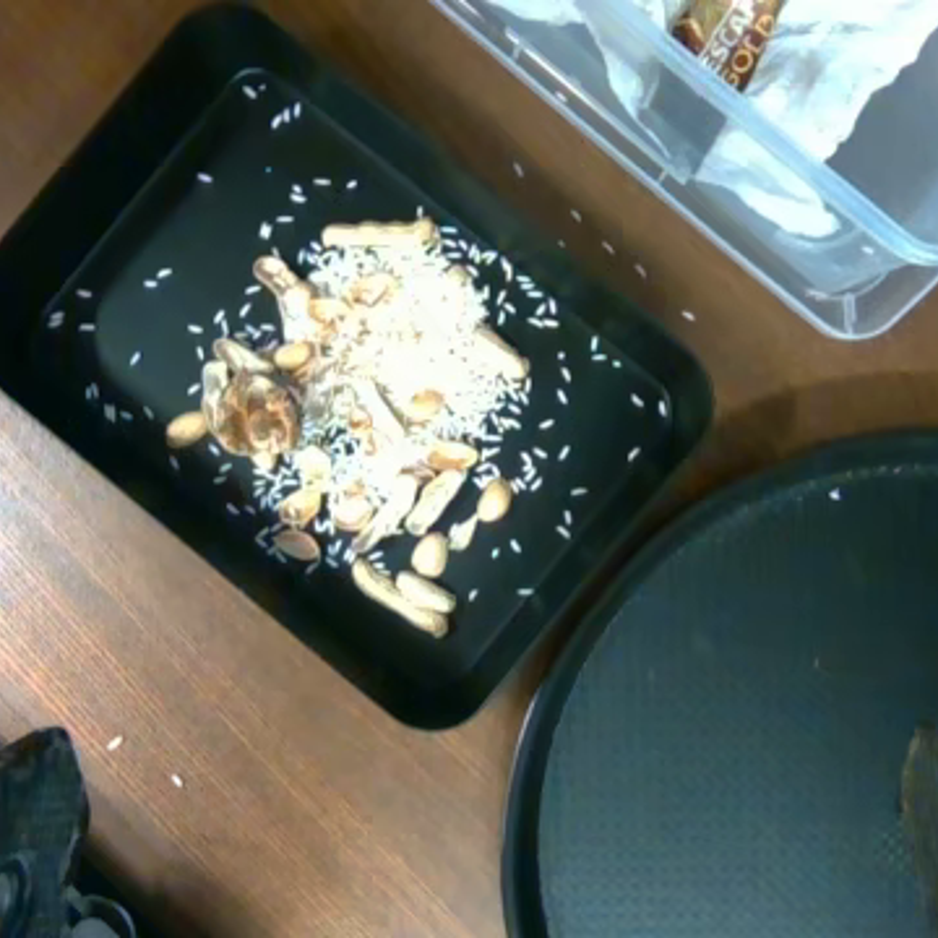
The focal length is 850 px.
Estimate the actual length of the shallow black tray at pixel <233, 121>. Roughly is fine. Reply in plain English. The true length of the shallow black tray at pixel <233, 121>, not its pixel size, is 28 centimeters.
Grasp planning: width of the shallow black tray at pixel <233, 121>? Roughly is fine. Reply in plain English. The span of the shallow black tray at pixel <233, 121> from edge to edge is 20 centimeters.
